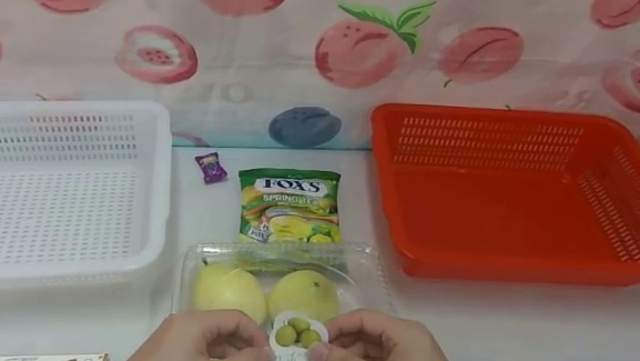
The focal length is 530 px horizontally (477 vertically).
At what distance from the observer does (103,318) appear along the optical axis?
565 mm

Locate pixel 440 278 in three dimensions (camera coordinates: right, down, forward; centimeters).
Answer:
(14.4, 13.0, 67.4)

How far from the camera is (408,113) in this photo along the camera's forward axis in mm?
722

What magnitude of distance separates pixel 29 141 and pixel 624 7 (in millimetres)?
738

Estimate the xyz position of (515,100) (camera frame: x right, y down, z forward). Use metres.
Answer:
(0.259, -0.119, 0.729)

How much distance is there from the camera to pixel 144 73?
0.625m

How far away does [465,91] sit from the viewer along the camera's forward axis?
2.336ft

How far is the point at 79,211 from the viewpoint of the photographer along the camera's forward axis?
656 millimetres

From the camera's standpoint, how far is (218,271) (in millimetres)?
571

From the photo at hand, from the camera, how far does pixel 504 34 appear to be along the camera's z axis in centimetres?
63.1

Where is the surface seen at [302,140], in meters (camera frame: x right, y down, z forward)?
(-0.026, -0.064, 0.762)

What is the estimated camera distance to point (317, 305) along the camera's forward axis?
21.41 inches

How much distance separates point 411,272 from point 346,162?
7.91 inches

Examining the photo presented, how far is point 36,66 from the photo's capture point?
1.952 feet
